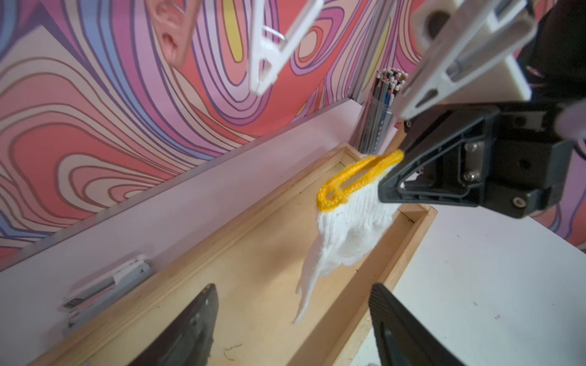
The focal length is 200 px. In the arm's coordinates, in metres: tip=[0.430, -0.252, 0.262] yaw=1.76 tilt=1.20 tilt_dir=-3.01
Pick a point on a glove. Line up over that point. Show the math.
Glove: pixel (349, 221)
Where the gripper would land: (266, 347)
Offset right in the image ≈ 0.046 m
Offset up in the image ≈ 0.056 m
Image right, in the arm's axes = (cos(yaw), sin(yaw)) = (cos(1.76), sin(1.76)) = (-0.188, 0.982)
Image up, in the arm's axes = (-sin(yaw), cos(yaw)) = (-0.982, -0.188)
Move = offset right × image right + offset up × image up = 0.046 × (-0.188, 0.982) + 0.056 × (-0.982, -0.188) = (-0.064, 0.035) m
Target = tip + move = (0.430, -0.252) + (-0.064, 0.035) = (0.366, -0.217) m
Distance to move = √((-0.064)² + 0.035²) = 0.073 m
Lined up already (within 0.02 m)? 0.073 ≥ 0.02, so no
